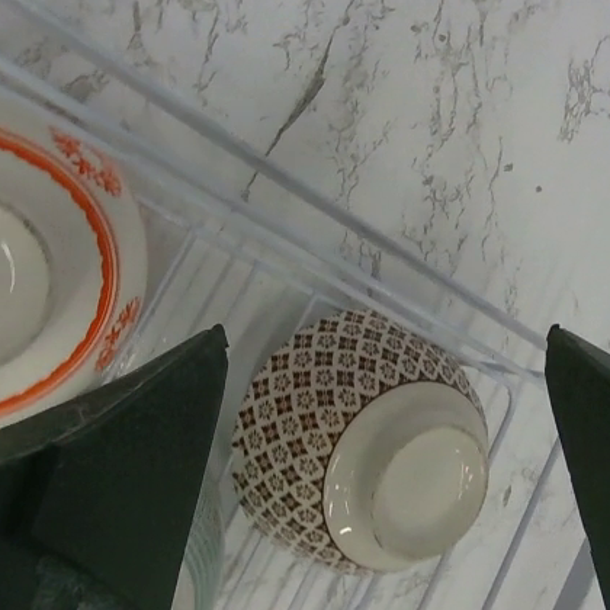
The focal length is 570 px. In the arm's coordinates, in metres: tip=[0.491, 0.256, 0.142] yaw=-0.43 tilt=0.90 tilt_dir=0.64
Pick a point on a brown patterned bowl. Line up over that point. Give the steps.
Brown patterned bowl: pixel (323, 394)
Spot straight below the gripper: (244, 286)
Gap right in the image ≈ 0.011 m
Gap up in the image ≈ -0.034 m
Image right, in the arm's axes = (cos(yaw), sin(yaw)) = (cos(-0.43), sin(-0.43)) = (0.909, -0.417)
Image up, in the arm's axes = (-sin(yaw), cos(yaw)) = (0.417, 0.909)
Move = gap right × image right + gap up × image up = 0.011 × (0.909, -0.417) + (-0.034) × (0.417, 0.909) = (-0.004, -0.035) m
Goal = tip + move = (0.491, 0.256) + (-0.004, -0.035) = (0.487, 0.221) m
Length of the move = √((-0.004)² + (-0.035)²) = 0.035 m
Lined up before the move (within 0.02 m)? 0.035 ≥ 0.02, so no
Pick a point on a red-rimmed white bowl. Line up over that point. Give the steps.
Red-rimmed white bowl: pixel (2, 278)
Spot straight below the gripper: (244, 286)
Gap right in the image ≈ -0.084 m
Gap up in the image ≈ 0.019 m
Image right, in the arm's axes = (cos(yaw), sin(yaw)) = (cos(-0.43), sin(-0.43)) = (0.909, -0.417)
Image up, in the arm's axes = (-sin(yaw), cos(yaw)) = (0.417, 0.909)
Move = gap right × image right + gap up × image up = -0.084 × (0.909, -0.417) + 0.019 × (0.417, 0.909) = (-0.068, 0.052) m
Goal = tip + move = (0.491, 0.256) + (-0.068, 0.052) = (0.423, 0.308) m
Length of the move = √((-0.068)² + 0.052²) = 0.086 m
Lined up before the move (within 0.02 m)? 0.086 ≥ 0.02, so no
